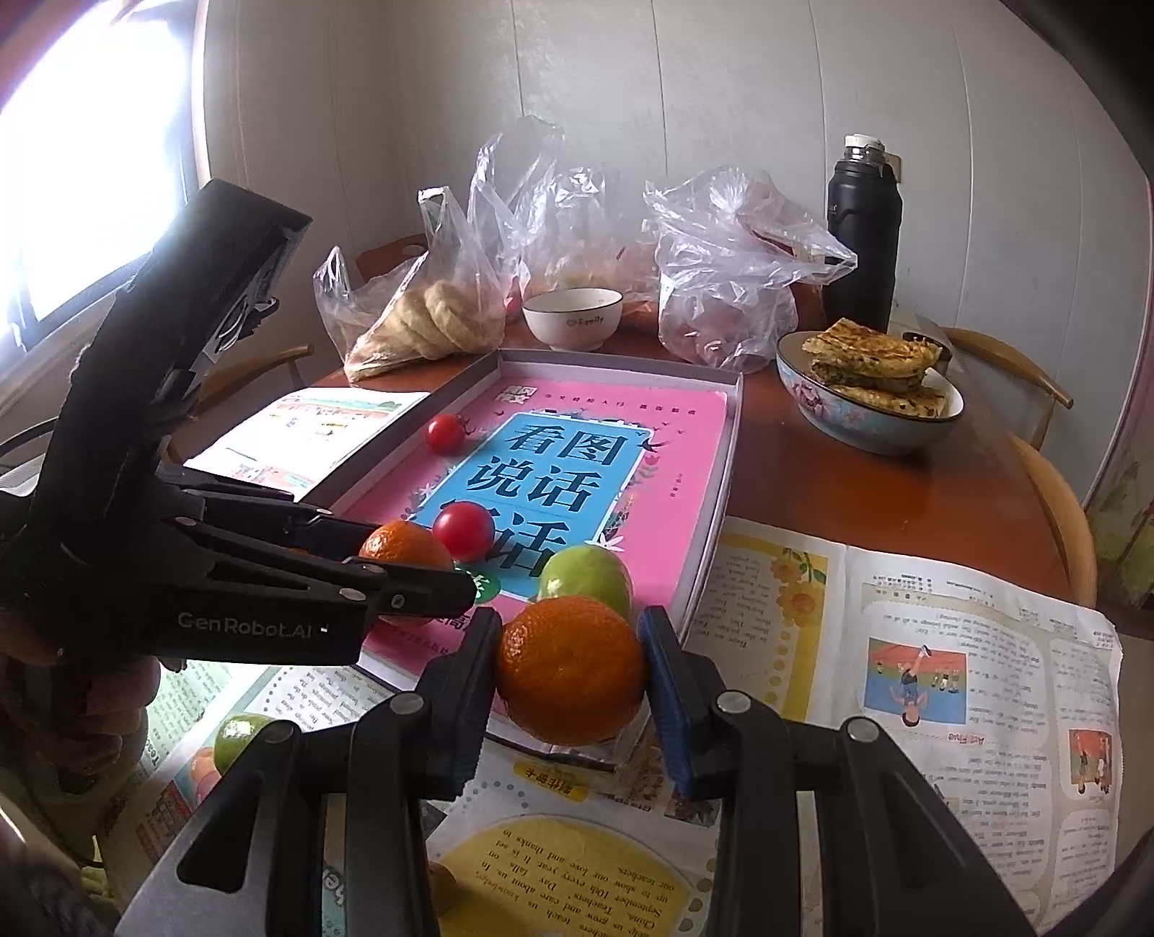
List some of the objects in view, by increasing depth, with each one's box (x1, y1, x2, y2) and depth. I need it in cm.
1. green fruit: [537, 544, 633, 624], 16.4 cm
2. red cherry tomato: [431, 501, 495, 563], 21.3 cm
3. floral bowl: [777, 332, 964, 455], 27.1 cm
4. flatbread: [830, 385, 946, 418], 27.5 cm
5. flatbread: [802, 319, 941, 378], 29.1 cm
6. flatbread: [810, 361, 923, 394], 29.5 cm
7. red cherry tomato: [426, 414, 466, 456], 30.1 cm
8. black thermos bottle: [823, 134, 902, 332], 34.3 cm
9. clear plastic bag: [645, 166, 856, 372], 34.3 cm
10. newspaper: [185, 387, 427, 500], 38.5 cm
11. white bowl: [522, 288, 623, 351], 42.7 cm
12. clear plastic bag: [468, 116, 658, 319], 43.6 cm
13. flatbread: [424, 280, 493, 353], 46.3 cm
14. clear plastic bag: [313, 187, 505, 382], 46.8 cm
15. wooden chair: [165, 345, 314, 463], 77.5 cm
16. wooden chair: [355, 234, 428, 281], 97.2 cm

